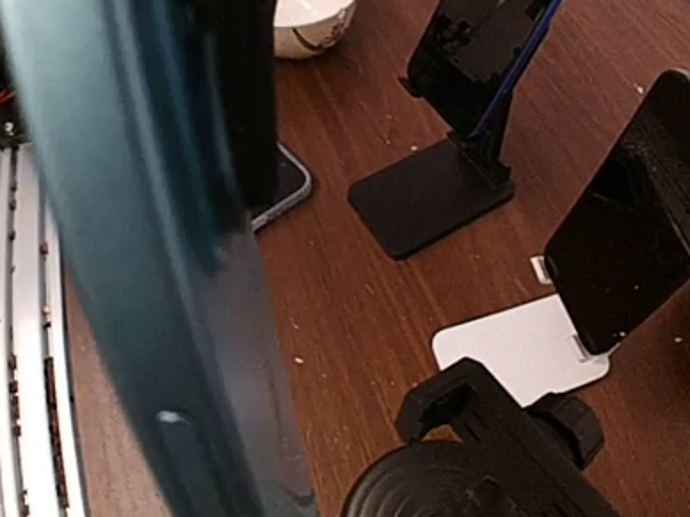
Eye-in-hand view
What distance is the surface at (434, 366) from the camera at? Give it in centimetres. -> 38.4 centimetres
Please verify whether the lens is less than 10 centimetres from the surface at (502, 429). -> No
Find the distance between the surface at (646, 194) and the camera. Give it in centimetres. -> 24.9 centimetres
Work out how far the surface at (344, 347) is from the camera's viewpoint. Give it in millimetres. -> 392 millimetres
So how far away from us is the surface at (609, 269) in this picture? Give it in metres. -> 0.282 metres
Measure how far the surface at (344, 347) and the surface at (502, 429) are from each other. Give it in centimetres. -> 23.2 centimetres
